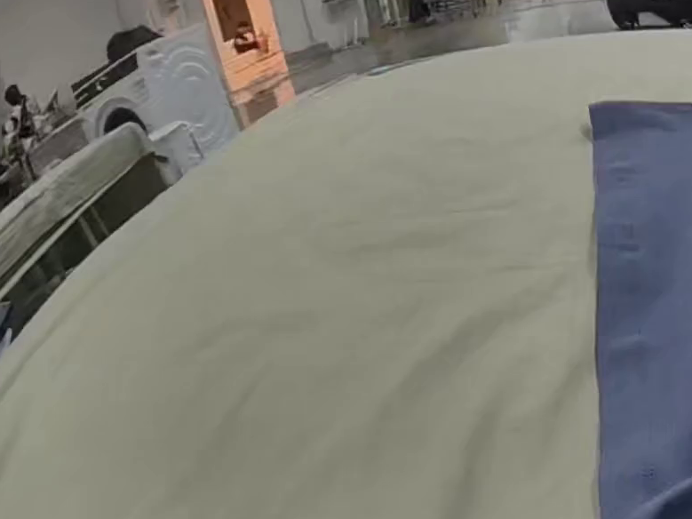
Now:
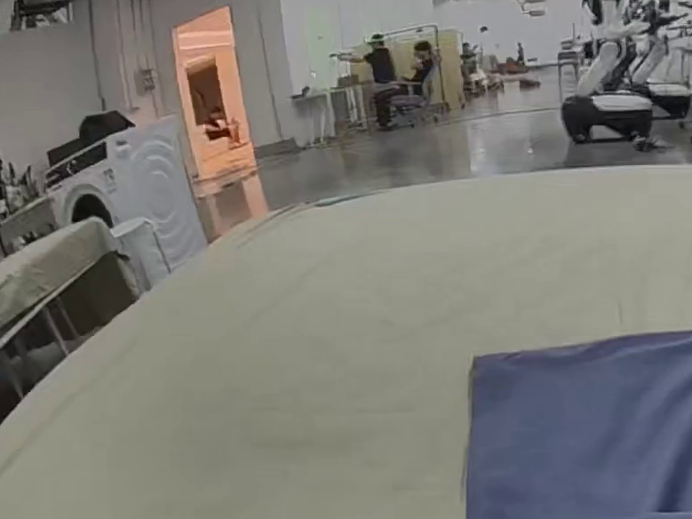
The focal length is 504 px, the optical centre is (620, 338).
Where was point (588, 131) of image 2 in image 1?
[635, 18]
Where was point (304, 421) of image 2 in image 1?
[388, 226]
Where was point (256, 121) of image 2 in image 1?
[286, 29]
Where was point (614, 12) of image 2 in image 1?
out of view
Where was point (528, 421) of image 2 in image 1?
[654, 204]
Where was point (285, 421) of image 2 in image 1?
[366, 229]
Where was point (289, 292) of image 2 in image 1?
[353, 135]
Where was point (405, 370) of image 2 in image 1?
[500, 175]
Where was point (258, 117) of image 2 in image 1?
[288, 25]
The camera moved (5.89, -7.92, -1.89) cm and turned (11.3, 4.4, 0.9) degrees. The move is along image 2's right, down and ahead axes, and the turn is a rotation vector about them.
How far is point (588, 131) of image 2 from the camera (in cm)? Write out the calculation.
Match in image 1: (635, 18)
Lens distortion: too large to triangulate
Depth: about 369.4 cm
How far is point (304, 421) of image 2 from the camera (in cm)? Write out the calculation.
Match in image 1: (388, 226)
Lens distortion: too large to triangulate
Depth: about 35.2 cm
